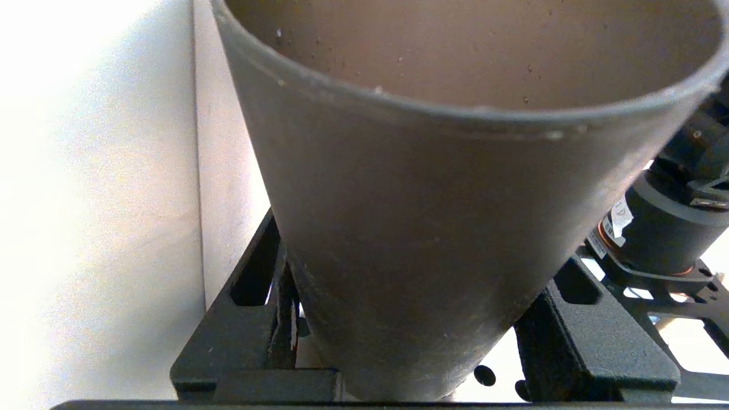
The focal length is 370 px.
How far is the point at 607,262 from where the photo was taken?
365 mm

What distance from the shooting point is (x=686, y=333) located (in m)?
0.325

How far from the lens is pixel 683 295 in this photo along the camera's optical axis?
357mm

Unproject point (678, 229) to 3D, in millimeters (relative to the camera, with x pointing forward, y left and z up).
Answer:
(323, -275, -16)

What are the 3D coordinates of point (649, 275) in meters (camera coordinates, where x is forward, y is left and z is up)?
(0.349, -0.270, -0.061)

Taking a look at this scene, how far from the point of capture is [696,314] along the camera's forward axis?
340 mm

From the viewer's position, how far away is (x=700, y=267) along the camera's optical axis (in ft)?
1.186

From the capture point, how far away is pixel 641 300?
0.344 meters

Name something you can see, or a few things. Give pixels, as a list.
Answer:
- cup (432, 228)

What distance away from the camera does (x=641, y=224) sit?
0.343 meters

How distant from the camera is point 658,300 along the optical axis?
34.7 centimetres
